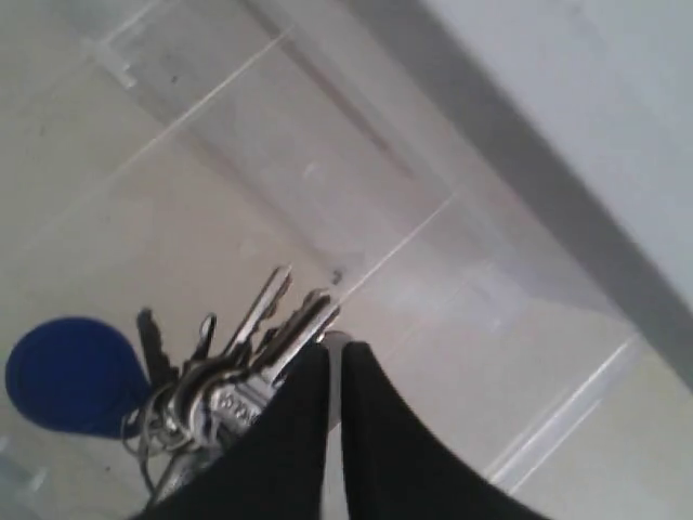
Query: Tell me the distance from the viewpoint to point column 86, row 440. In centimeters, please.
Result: 26.8
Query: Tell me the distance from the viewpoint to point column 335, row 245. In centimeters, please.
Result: 31.5
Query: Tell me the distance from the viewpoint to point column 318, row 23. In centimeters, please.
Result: 30.9
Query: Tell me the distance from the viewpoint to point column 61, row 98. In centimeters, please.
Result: 26.2
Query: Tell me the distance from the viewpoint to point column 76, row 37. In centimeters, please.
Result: 26.4
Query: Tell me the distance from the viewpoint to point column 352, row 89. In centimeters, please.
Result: 31.9
